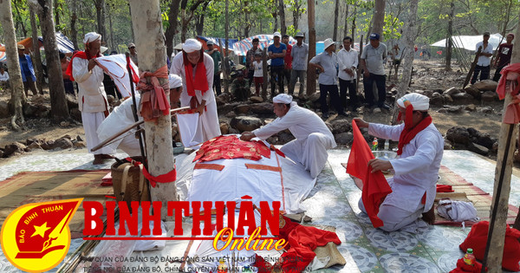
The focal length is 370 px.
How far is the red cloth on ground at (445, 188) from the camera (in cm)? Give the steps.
Endpoints: (436, 188), (452, 188)
Actual size ~ 19.3 cm
Size in the image = 452 - 436 = 16 px
Distance from the camera = focal length * actual size / size in the image = 370 * 19.3 / 16 = 446.3 cm
